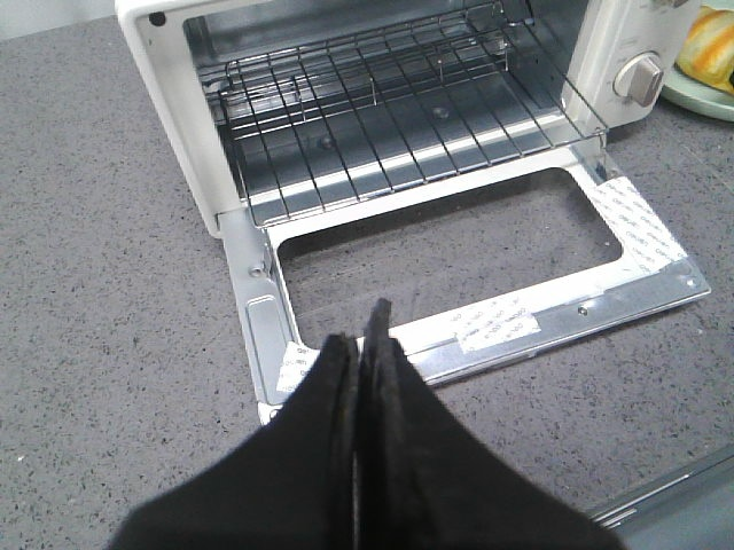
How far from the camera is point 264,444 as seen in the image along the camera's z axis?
7.5cm

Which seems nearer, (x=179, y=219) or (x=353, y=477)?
(x=353, y=477)

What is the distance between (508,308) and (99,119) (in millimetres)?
417

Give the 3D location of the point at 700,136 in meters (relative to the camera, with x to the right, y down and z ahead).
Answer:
(0.281, -0.095, 0.480)

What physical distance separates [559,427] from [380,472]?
0.286 metres

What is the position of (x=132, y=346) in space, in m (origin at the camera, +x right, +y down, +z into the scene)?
(-0.160, 0.066, 0.384)

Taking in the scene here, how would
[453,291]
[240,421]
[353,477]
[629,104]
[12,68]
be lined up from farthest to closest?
[12,68]
[629,104]
[453,291]
[240,421]
[353,477]

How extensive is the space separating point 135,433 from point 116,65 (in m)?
0.401

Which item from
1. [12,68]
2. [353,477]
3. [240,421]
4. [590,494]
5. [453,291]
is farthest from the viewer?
[12,68]

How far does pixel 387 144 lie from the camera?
1.409ft

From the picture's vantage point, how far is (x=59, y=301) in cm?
41.0

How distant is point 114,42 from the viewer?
0.608 metres

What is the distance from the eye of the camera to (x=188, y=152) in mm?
335

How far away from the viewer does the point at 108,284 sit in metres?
0.417

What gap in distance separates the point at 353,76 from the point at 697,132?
0.977 feet

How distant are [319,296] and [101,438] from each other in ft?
0.531

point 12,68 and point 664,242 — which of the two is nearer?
point 664,242

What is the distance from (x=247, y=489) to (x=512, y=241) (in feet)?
1.250

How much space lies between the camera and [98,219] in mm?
456

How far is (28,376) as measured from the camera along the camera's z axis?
37.5 cm

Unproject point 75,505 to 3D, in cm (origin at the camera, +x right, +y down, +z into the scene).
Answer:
(-16.7, 14.7, 32.4)

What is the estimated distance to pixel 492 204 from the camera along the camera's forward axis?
0.444 meters

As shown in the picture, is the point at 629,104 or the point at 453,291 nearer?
the point at 453,291
